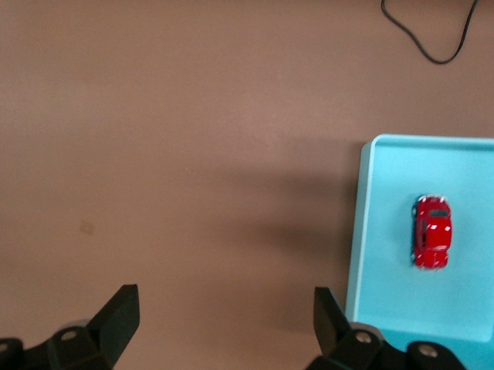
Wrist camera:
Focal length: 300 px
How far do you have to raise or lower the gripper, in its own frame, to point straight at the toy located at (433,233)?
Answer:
Down by 3.6 centimetres.
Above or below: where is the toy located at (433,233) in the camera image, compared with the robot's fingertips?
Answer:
Above.
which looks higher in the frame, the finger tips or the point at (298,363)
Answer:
The finger tips.
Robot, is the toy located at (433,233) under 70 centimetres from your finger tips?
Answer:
Yes.
